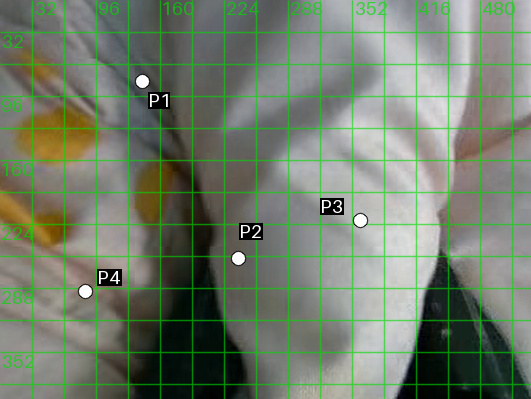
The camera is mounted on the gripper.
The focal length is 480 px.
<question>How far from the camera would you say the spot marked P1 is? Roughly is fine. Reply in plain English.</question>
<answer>Seen from the camera, the spot marked P1 lies at a depth of 89 mm.</answer>
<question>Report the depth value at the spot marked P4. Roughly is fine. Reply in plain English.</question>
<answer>From the viewpoint of this photo, the spot marked P4 is 76 mm away.</answer>
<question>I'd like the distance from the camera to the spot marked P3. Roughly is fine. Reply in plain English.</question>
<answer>The distance from the camera to the spot marked P3 is 62 mm.</answer>
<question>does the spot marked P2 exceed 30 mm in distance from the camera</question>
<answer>yes</answer>
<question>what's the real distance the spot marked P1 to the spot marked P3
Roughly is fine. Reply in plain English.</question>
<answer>The spot marked P1 and the spot marked P3 sit about 51 mm from each other.</answer>
